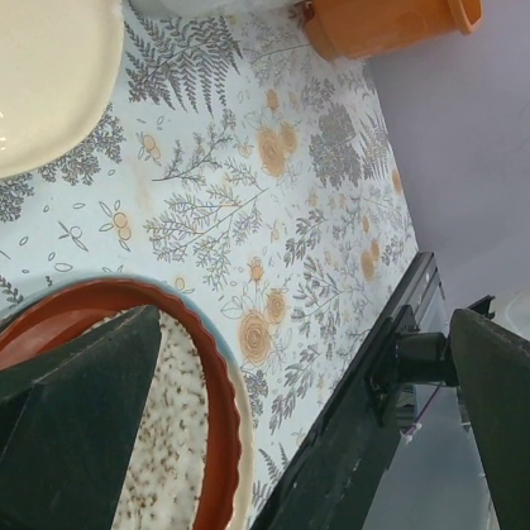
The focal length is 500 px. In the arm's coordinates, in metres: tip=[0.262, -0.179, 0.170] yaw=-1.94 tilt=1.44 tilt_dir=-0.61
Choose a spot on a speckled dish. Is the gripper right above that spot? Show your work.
Speckled dish: pixel (72, 309)
Spot straight below the gripper: (4, 364)
Gap right in the image ≈ 0.013 m
Gap up in the image ≈ 0.027 m
Image right, in the arm's axes = (cos(yaw), sin(yaw)) = (cos(-1.94), sin(-1.94)) = (-0.361, -0.933)
Image up, in the arm's axes = (-sin(yaw), cos(yaw)) = (0.933, -0.361)
Move = gap right · image right + gap up · image up = 0.013 · (-0.361, -0.933) + 0.027 · (0.933, -0.361) = (0.020, -0.022) m
Goal = tip + move = (0.262, -0.179) + (0.020, -0.022) = (0.282, -0.201) m
Length of the move = √(0.020² + (-0.022)²) = 0.030 m
Lined up (within 0.02 m)? 0.030 ≥ 0.02, so no
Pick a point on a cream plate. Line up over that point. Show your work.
Cream plate: pixel (19, 43)
Spot straight below the gripper: (4, 364)
Gap right in the image ≈ -0.054 m (measured in the arm's xy plane; from this camera angle, the point appears right of the landing spot)
Gap up in the image ≈ 0.118 m
Image right, in the arm's axes = (cos(yaw), sin(yaw)) = (cos(-1.94), sin(-1.94)) = (-0.361, -0.933)
Image up, in the arm's axes = (-sin(yaw), cos(yaw)) = (0.933, -0.361)
Move = gap right · image right + gap up · image up = -0.054 · (-0.361, -0.933) + 0.118 · (0.933, -0.361) = (0.130, 0.008) m
Goal = tip + move = (0.262, -0.179) + (0.130, 0.008) = (0.392, -0.171) m
Length of the move = √(0.130² + 0.008²) = 0.130 m
Lined up before moving (within 0.02 m)? 0.130 ≥ 0.02, so no
